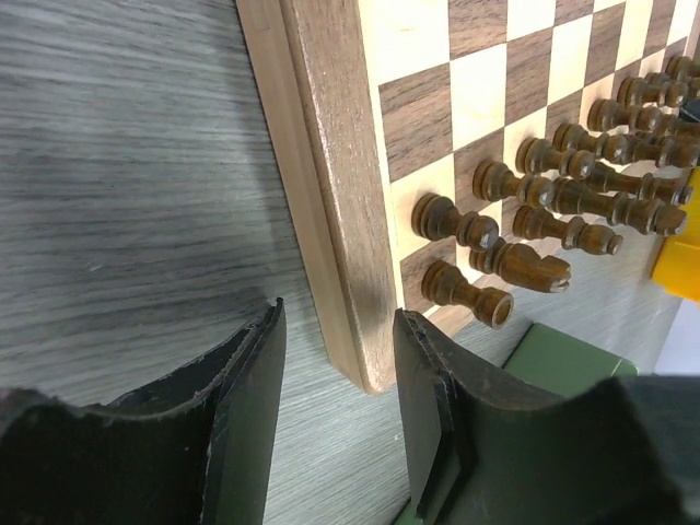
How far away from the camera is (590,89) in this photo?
19.7 centimetres

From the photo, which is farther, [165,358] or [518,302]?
[518,302]

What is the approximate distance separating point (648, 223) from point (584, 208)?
0.028 metres

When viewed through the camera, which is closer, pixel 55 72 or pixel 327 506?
pixel 55 72

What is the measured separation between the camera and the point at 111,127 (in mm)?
104

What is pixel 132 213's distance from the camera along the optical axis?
0.372 ft

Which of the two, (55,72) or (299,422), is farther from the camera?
(299,422)

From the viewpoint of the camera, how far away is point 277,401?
0.127 metres

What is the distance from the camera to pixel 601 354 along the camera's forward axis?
27.1 cm

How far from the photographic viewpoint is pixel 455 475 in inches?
2.83

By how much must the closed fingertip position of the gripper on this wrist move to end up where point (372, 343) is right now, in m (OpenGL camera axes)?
(0.011, -0.011, -0.007)

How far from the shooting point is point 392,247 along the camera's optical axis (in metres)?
0.146

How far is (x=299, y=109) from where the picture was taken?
113 millimetres

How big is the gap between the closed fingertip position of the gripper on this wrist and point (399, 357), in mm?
26

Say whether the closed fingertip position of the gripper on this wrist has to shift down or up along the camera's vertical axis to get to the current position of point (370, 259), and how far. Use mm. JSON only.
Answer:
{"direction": "up", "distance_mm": 20}

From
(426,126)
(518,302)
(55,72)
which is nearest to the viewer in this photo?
(55,72)

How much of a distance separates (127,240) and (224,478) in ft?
0.238

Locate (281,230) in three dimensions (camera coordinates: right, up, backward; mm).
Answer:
(-23, 12, -145)

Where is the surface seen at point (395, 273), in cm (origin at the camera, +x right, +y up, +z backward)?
(1.6, -0.3, -15.1)

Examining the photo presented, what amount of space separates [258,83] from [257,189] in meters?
0.031

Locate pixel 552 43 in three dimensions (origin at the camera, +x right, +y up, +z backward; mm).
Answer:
(79, 87, -166)

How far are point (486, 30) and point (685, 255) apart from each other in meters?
0.435

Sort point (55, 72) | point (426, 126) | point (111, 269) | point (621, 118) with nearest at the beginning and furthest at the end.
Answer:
1. point (55, 72)
2. point (111, 269)
3. point (426, 126)
4. point (621, 118)

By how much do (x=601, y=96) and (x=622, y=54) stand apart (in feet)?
0.077

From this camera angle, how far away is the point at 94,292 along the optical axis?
113 millimetres

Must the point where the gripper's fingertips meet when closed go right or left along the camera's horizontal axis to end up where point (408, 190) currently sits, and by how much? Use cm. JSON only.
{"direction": "right", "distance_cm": 2.2}

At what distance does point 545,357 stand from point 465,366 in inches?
8.91
